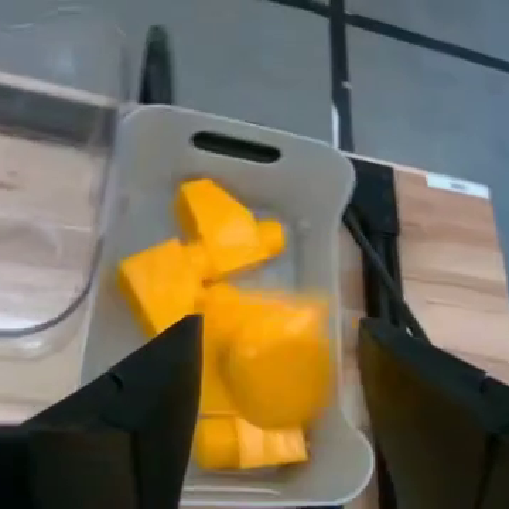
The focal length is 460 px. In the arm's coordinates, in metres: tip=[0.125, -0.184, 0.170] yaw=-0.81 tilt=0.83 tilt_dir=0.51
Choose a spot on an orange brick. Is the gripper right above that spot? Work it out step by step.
Orange brick: at (275, 364)
Where the gripper would land: (173, 415)
Offset right in the picture ≈ 0.043 m
Offset up in the picture ≈ 0.022 m
Picture right, in the arm's axes = (cos(yaw), sin(yaw)) = (cos(-0.81), sin(-0.81)) = (0.689, -0.724)
Picture up, in the arm's axes = (-sin(yaw), cos(yaw)) = (0.724, 0.689)
Move = offset right * picture right + offset up * picture up = 0.043 * (0.689, -0.724) + 0.022 * (0.724, 0.689) = (0.046, -0.016) m
New position = tip + move = (0.125, -0.184) + (0.046, -0.016) = (0.171, -0.200) m
Distance to move = sqrt(0.046^2 + (-0.016)^2) = 0.049 m
Lined up (within 0.02 m)? 0.049 >= 0.02, so no
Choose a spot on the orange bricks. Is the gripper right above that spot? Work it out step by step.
Orange bricks: at (197, 248)
Where the gripper would land: (173, 415)
Offset right in the picture ≈ 0.003 m
Offset up in the picture ≈ 0.092 m
Picture right, in the arm's axes = (cos(yaw), sin(yaw)) = (cos(-0.81), sin(-0.81)) = (0.689, -0.724)
Picture up, in the arm's axes = (-sin(yaw), cos(yaw)) = (0.724, 0.689)
Move = offset right * picture right + offset up * picture up = 0.003 * (0.689, -0.724) + 0.092 * (0.724, 0.689) = (0.069, 0.061) m
New position = tip + move = (0.125, -0.184) + (0.069, 0.061) = (0.194, -0.123) m
Distance to move = sqrt(0.069^2 + 0.061^2) = 0.092 m
Lined up (within 0.02 m)? 0.092 >= 0.02, so no
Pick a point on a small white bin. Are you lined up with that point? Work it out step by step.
Small white bin: at (241, 127)
Where the gripper would land: (173, 415)
Offset right in the picture ≈ 0.019 m
Offset up in the picture ≈ 0.156 m
Picture right, in the arm's axes = (cos(yaw), sin(yaw)) = (cos(-0.81), sin(-0.81)) = (0.689, -0.724)
Picture up, in the arm's axes = (-sin(yaw), cos(yaw)) = (0.724, 0.689)
Move = offset right * picture right + offset up * picture up = 0.019 * (0.689, -0.724) + 0.156 * (0.724, 0.689) = (0.126, 0.094) m
New position = tip + move = (0.125, -0.184) + (0.126, 0.094) = (0.251, -0.090) m
Distance to move = sqrt(0.126^2 + 0.094^2) = 0.157 m
Lined up (within 0.02 m)? 0.157 >= 0.02, so no
